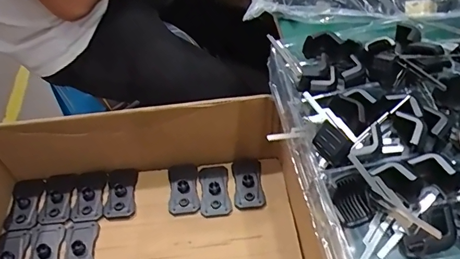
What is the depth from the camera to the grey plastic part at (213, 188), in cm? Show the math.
Opposite edges: (211, 166), (217, 216)
True size across the view ≈ 9.8 cm
Apparent size = √((217 − 211)² + (216 − 166)²) = 50 px
Focal length ≈ 410 px
Distance = focal length × true size ÷ apparent size = 410 × 9.8 ÷ 50 = 80.4 cm
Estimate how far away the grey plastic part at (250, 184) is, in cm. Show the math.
Opposite edges: (245, 158), (250, 208)
True size across the view ≈ 10.0 cm
Apparent size = √((250 − 245)² + (208 − 158)²) = 50 px
Distance = focal length × true size ÷ apparent size = 410 × 10.0 ÷ 50 = 82.0 cm
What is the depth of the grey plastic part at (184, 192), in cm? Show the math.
Opposite edges: (181, 165), (185, 213)
True size across the view ≈ 9.7 cm
Apparent size = √((185 − 181)² + (213 − 165)²) = 48 px
Distance = focal length × true size ÷ apparent size = 410 × 9.7 ÷ 48 = 82.9 cm
